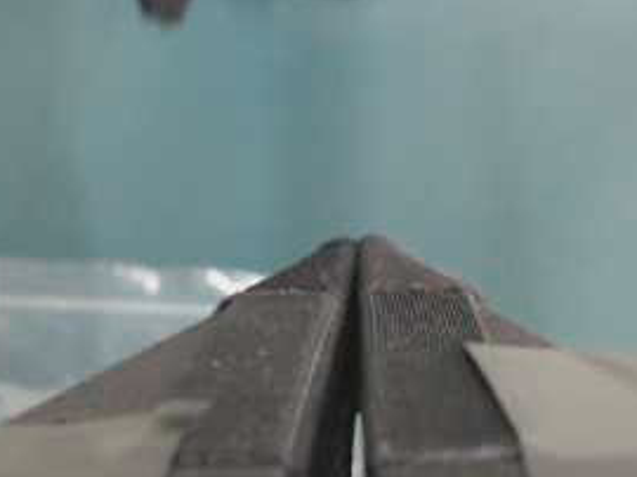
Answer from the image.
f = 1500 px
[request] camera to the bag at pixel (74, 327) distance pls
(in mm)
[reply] 552 mm
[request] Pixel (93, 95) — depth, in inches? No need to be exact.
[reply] 26 in
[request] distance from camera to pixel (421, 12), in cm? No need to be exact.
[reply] 72 cm
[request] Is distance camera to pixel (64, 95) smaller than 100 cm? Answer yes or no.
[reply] Yes
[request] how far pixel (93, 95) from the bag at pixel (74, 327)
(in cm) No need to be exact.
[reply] 14 cm
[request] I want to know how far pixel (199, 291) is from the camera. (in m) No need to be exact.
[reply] 0.57 m
